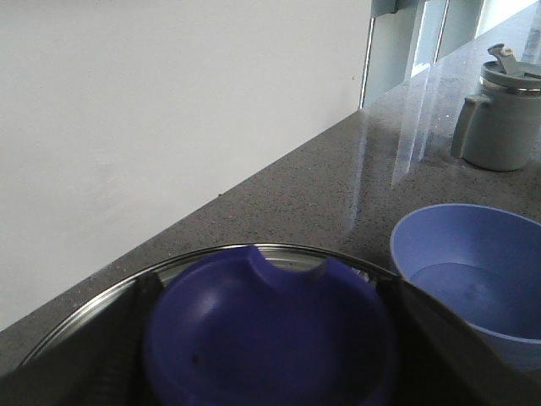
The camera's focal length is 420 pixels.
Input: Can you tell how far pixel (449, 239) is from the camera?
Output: 37.8 centimetres
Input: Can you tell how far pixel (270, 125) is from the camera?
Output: 53.5 centimetres
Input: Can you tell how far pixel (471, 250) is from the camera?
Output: 37.8 centimetres
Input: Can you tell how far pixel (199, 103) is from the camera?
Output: 42.3 centimetres
